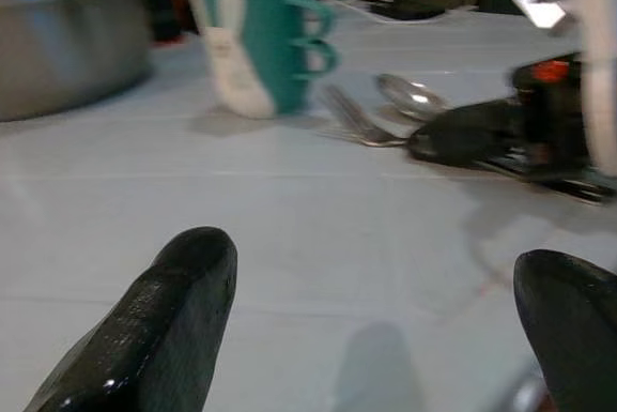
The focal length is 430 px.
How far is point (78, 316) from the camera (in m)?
0.18
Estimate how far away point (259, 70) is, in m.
0.31
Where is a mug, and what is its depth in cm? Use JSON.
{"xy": [258, 31], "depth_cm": 29.4}
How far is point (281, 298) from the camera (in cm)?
17.7
